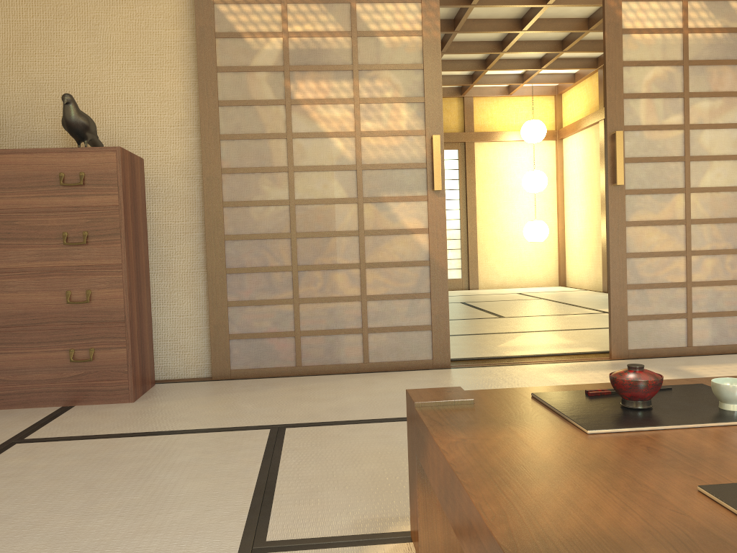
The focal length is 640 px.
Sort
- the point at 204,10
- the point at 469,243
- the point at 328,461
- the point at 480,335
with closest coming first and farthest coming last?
the point at 328,461 → the point at 204,10 → the point at 480,335 → the point at 469,243

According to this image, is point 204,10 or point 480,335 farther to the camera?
point 480,335

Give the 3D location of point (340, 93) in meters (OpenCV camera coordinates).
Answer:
(-0.16, -1.00, 3.48)

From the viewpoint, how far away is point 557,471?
949 millimetres

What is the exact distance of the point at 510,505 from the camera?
32.8 inches

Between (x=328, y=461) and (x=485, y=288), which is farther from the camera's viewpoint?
(x=485, y=288)

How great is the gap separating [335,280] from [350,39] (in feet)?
4.31

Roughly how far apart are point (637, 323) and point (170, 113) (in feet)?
9.47

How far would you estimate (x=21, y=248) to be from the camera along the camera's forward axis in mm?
2917

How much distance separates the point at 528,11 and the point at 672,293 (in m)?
3.94

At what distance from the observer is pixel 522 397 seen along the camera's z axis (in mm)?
1413

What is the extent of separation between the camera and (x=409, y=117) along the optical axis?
3520 mm

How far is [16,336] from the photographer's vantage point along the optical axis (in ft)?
9.61

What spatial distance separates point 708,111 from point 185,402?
10.7 feet

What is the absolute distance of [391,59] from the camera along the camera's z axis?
3.50 meters

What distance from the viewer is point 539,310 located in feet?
20.9

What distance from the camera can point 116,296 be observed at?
2.96m

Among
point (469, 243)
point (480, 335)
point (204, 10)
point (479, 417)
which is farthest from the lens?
point (469, 243)

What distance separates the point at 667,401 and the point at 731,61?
3140 mm

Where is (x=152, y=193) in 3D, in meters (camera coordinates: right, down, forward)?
(-1.19, -0.46, 3.52)

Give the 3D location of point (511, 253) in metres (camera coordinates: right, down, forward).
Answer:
(2.18, -0.36, 9.74)

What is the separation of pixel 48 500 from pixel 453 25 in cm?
609
